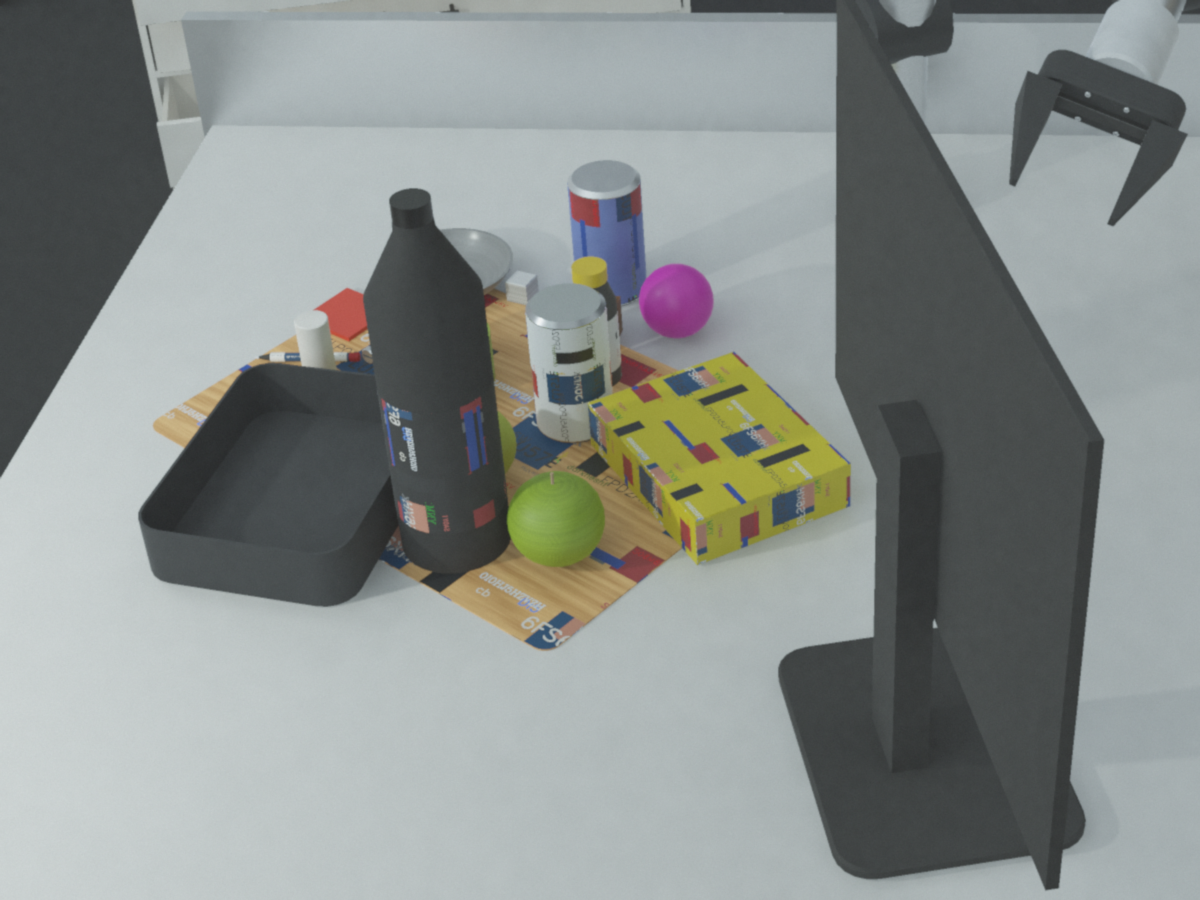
what depth is the bottle at [436, 394] at
Answer in m.

Depth: 1.5m.

Depth to the box at [719, 457], please. Answer in m.

The depth is 1.6m.

Farther one, the bin at [278, 490] or pixel [930, 618]?

The bin at [278, 490] sits farther back.

Quick check: how far is the ball at [676, 300] from the bin at [278, 490]? Answer in m.

My estimate is 0.4m.

Distance of the ball at [676, 300] from the lens? Answer in m.

Roughly 1.8m from the viewpoint.

Kindly provide the distance between the bottle at [436, 394] and pixel [933, 110]. Answer in m.

Estimated: 0.8m.

From where this photo was taken, how far away is pixel [933, 110]? Answer in m.

It's about 2.1m away.

